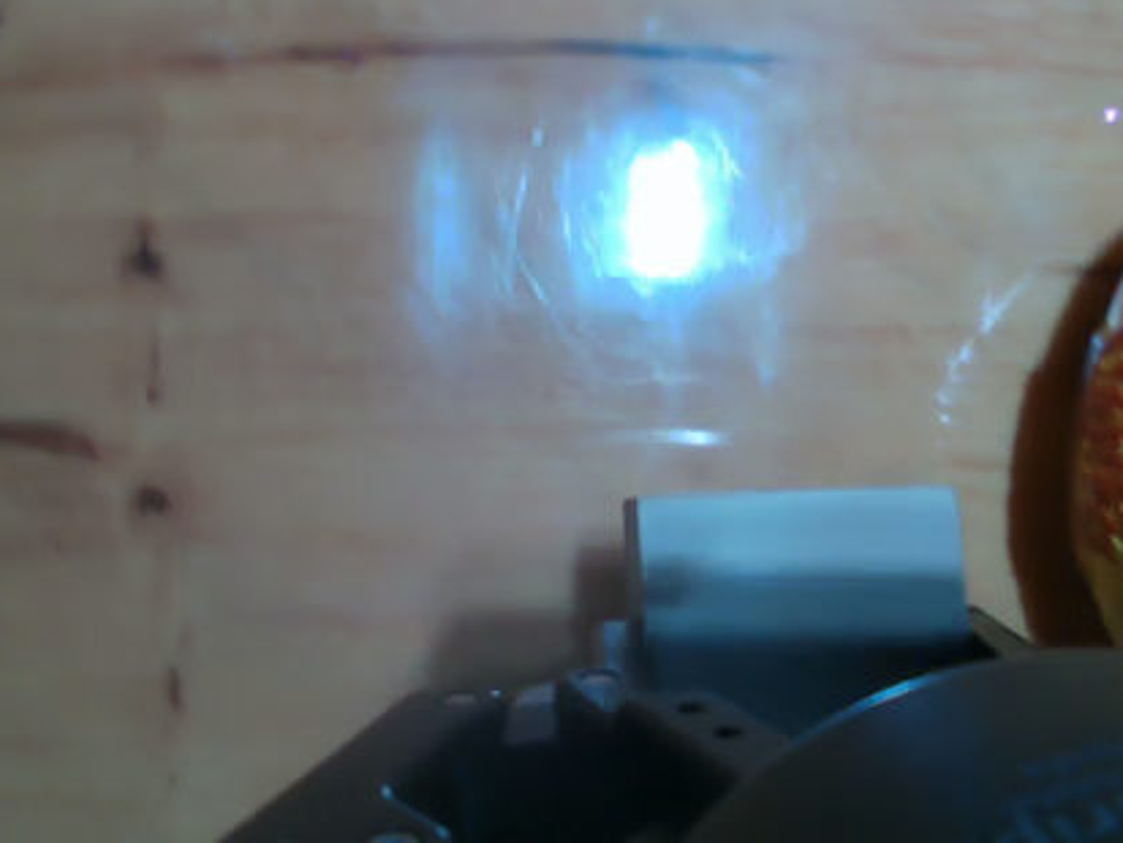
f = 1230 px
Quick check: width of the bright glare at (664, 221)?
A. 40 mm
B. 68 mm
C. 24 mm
C. 24 mm
